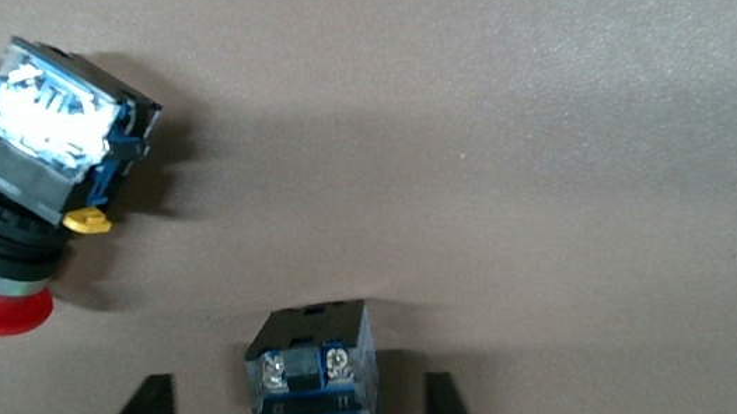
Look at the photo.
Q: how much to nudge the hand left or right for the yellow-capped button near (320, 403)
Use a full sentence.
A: For the fingers to line up with the yellow-capped button near (320, 403), the hand should shift 0.7 cm to the right.
